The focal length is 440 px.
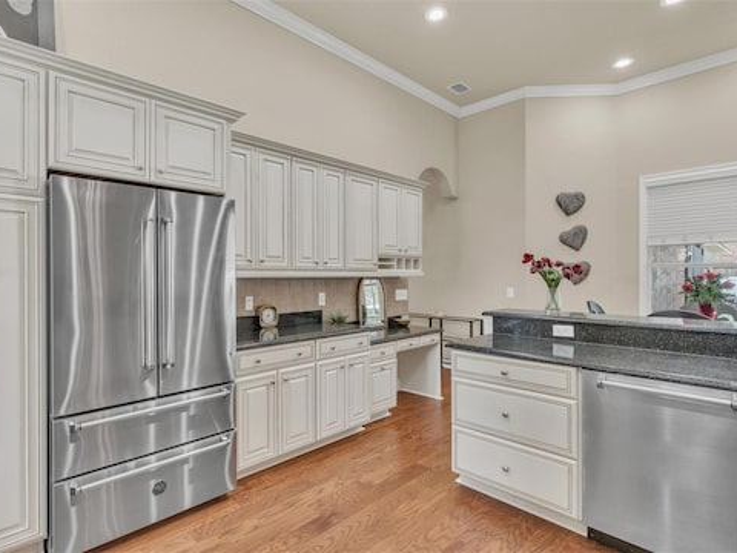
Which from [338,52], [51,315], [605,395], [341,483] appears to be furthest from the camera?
[338,52]

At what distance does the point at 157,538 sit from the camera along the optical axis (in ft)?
7.22

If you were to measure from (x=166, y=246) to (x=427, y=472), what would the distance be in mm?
2280

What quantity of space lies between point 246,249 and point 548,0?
3220 mm

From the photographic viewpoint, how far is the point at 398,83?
506 centimetres

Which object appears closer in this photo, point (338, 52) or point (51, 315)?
point (51, 315)

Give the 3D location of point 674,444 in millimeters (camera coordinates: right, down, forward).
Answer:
(1346, 748, 2111)

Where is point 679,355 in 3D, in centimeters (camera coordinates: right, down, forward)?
(165, 42, 255)

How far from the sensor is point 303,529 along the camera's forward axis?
2.36 metres

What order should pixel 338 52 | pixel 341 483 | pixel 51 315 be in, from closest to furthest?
1. pixel 51 315
2. pixel 341 483
3. pixel 338 52

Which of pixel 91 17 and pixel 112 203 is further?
pixel 91 17

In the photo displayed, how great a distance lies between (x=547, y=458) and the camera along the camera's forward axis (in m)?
2.47

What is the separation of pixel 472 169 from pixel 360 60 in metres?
2.22

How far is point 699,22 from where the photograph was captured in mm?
4254

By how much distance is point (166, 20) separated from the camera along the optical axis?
2966 mm

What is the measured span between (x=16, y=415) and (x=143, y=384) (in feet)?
1.82

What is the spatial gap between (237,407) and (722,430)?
2418 mm

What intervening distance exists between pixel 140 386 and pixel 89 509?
0.61 meters

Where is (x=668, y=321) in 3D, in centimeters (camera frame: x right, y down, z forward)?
(171, 26, 273)

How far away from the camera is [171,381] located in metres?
2.32

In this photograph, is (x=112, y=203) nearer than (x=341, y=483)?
Yes

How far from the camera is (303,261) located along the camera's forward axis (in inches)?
143

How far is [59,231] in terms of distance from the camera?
1.91 meters
